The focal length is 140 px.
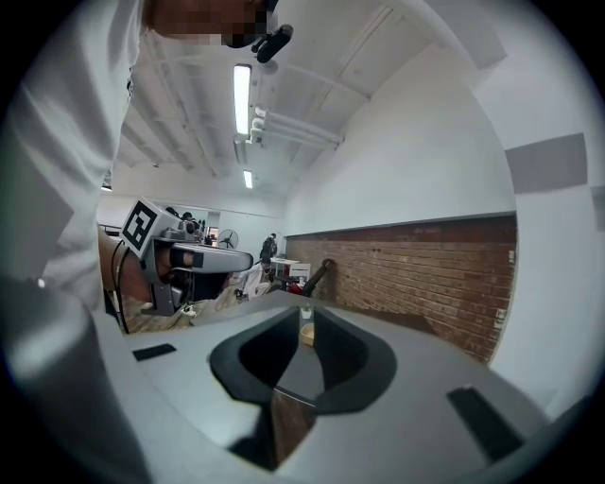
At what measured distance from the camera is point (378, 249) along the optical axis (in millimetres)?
1324

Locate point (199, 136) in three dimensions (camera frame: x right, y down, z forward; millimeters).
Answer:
(-2528, -2315, 2436)

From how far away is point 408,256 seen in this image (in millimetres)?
1003

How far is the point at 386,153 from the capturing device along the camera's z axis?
1137mm

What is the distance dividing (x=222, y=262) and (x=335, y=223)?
1850mm

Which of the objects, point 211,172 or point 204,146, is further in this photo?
point 211,172

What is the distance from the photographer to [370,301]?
1.311 m

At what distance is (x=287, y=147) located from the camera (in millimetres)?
2796

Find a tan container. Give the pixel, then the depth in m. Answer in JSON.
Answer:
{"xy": [305, 333], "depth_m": 0.598}

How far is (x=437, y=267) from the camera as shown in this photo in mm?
770

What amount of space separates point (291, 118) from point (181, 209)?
489.4 cm

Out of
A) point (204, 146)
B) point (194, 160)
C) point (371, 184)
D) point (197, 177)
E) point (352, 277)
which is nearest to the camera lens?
point (371, 184)

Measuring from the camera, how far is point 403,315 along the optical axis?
0.812m

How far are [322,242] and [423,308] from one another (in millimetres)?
1847

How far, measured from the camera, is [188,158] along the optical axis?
3419 millimetres

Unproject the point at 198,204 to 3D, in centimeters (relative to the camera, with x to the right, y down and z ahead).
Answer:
(-384.0, -109.3, 422.7)

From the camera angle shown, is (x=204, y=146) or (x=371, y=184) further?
(x=204, y=146)

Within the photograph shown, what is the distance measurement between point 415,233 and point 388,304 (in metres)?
0.666
